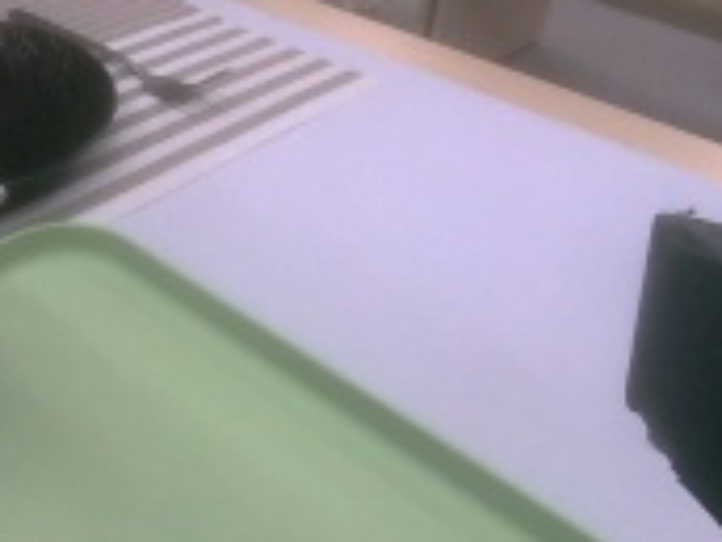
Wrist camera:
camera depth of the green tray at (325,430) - 12.7 in
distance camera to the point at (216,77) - 21.2 in
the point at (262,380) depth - 13.2 in
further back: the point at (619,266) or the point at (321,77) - the point at (321,77)
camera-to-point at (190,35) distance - 23.1 in
